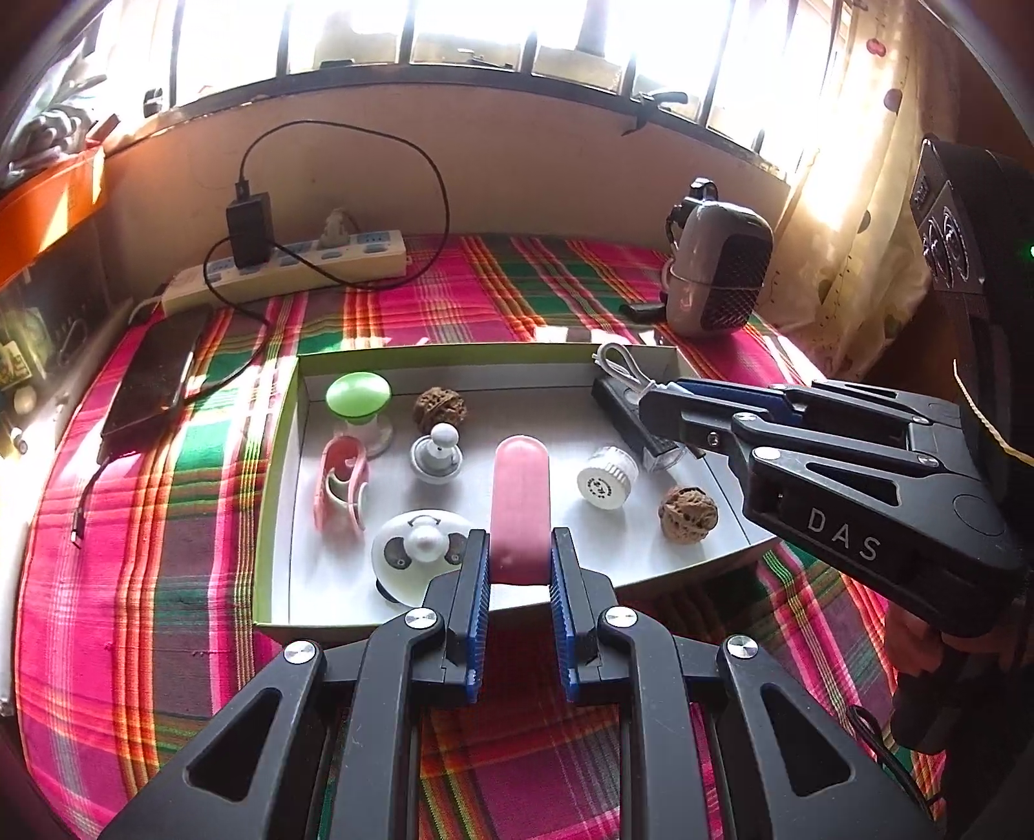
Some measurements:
To hold on to the part of the shallow box seen at column 274, row 453 with a single half-width crop, which side should I cut away, right or left?
right
Drag the shallow box seen at column 274, row 453 horizontally toward the nearest side edge of the frame. Which of its sides is at the front, left or right?
left
